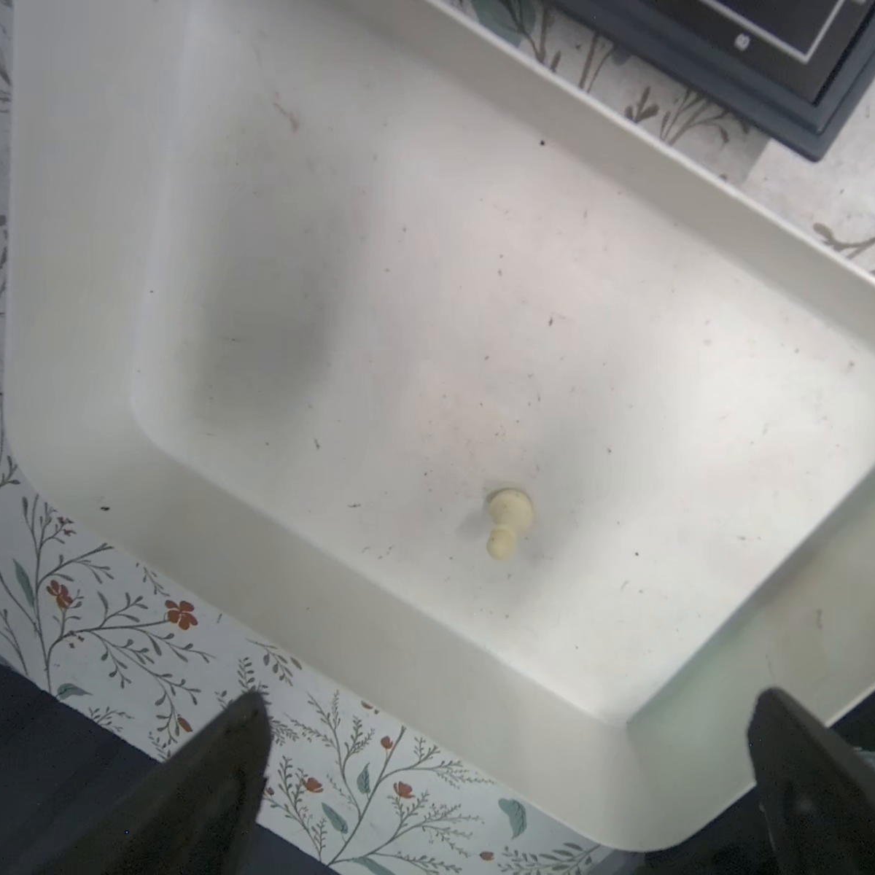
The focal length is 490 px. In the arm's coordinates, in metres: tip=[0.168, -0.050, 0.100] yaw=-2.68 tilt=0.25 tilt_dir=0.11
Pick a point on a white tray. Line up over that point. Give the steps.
White tray: at (794, 318)
Spot straight below the gripper: (563, 494)
Error right in the picture ≈ 0.064 m
Error up in the picture ≈ 0.060 m
Picture right, in the arm's axes = (cos(yaw), sin(yaw)) = (cos(-2.68), sin(-2.68)) = (-0.895, -0.445)
Picture up, in the arm's axes = (-sin(yaw), cos(yaw)) = (0.445, -0.895)
Move = error right · picture right + error up · picture up = 0.064 · (-0.895, -0.445) + 0.060 · (0.445, -0.895) = (-0.031, -0.082) m
Goal = tip + move = (0.168, -0.050) + (-0.031, -0.082) = (0.137, -0.132) m
Distance to move = √((-0.031)² + (-0.082)²) = 0.088 m
Lined up before the move (within 0.02 m)? 0.088 ≥ 0.02, so no
